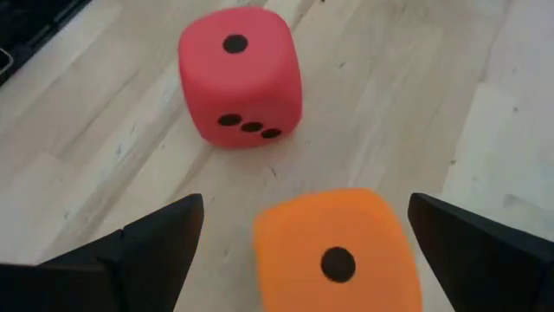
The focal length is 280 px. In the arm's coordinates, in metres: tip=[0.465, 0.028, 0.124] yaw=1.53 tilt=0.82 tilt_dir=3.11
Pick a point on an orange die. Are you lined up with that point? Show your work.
Orange die: pixel (333, 251)
Going straight down, the gripper lands at: (300, 229)
Offset right in the picture ~ 0.016 m
Offset up in the picture ~ -0.011 m
Picture right, in the arm's axes = (cos(yaw), sin(yaw)) = (cos(1.53), sin(1.53)) = (0.041, 0.999)
Picture up, in the arm's axes = (-sin(yaw), cos(yaw)) = (-0.999, 0.041)
Move = offset right * picture right + offset up * picture up = 0.016 * (0.041, 0.999) + (-0.011) * (-0.999, 0.041) = (0.012, 0.016) m
New position = tip + move = (0.465, 0.028) + (0.012, 0.016) = (0.477, 0.044) m
Distance to move = sqrt(0.012**2 + 0.016**2) = 0.02000 m
Lined up (within 0.02 m)? 0.02000 >= 0.02, so no
